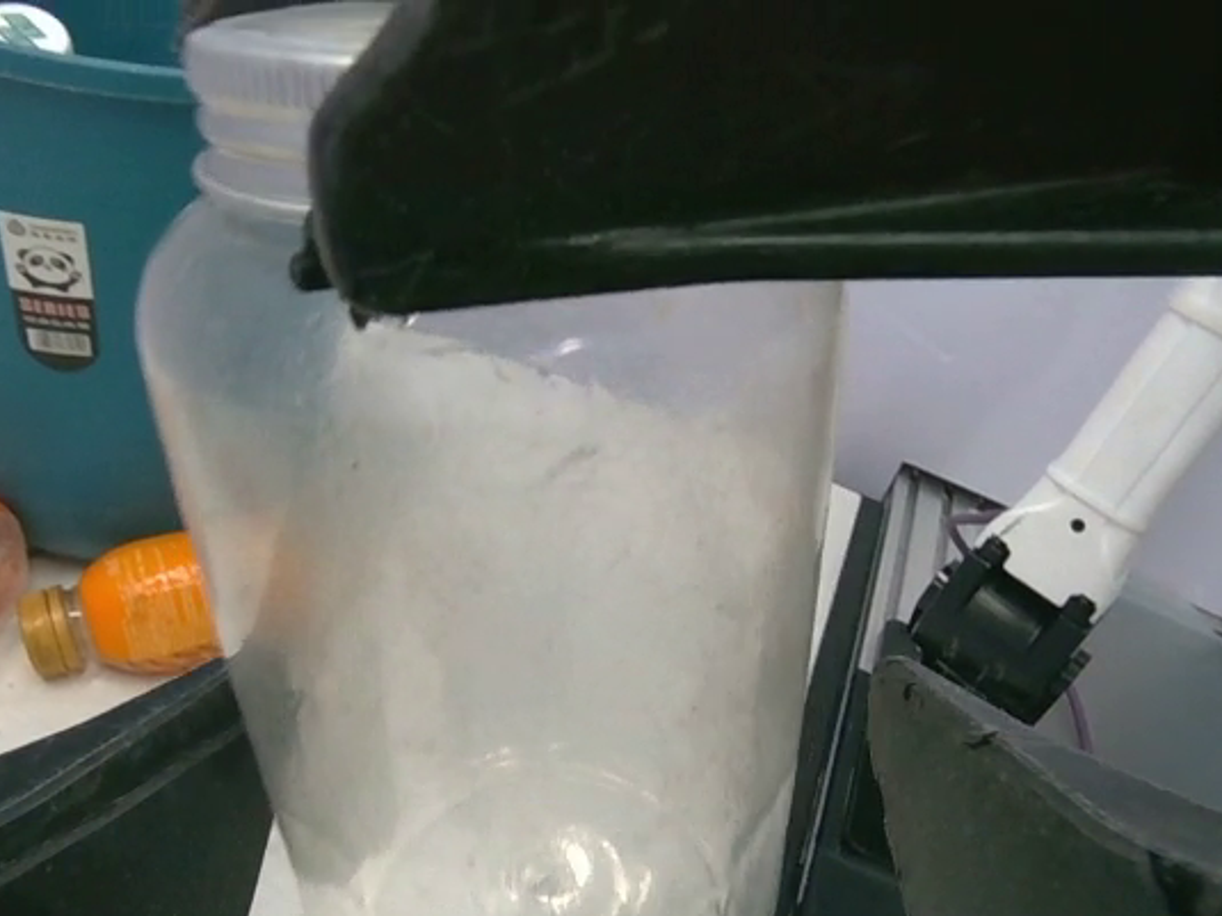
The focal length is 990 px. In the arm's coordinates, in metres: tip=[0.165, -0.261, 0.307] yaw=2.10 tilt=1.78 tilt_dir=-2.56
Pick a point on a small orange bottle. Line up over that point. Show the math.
Small orange bottle: pixel (131, 615)
Where the gripper would land: below the picture
Gap right in the picture ≈ -0.154 m
Gap up in the picture ≈ 0.229 m
Picture right, in the arm's axes = (cos(yaw), sin(yaw)) = (cos(2.10), sin(2.10)) = (-0.505, 0.863)
Picture up, in the arm's axes = (-sin(yaw), cos(yaw)) = (-0.863, -0.505)
Move = gap right × picture right + gap up × picture up = -0.154 × (-0.505, 0.863) + 0.229 × (-0.863, -0.505) = (-0.120, -0.249) m
Goal = tip + move = (0.165, -0.261) + (-0.120, -0.249) = (0.045, -0.510) m
Length of the move = √((-0.120)² + (-0.249)²) = 0.276 m
Lined up before moving (within 0.02 m)? 0.276 ≥ 0.02, so no
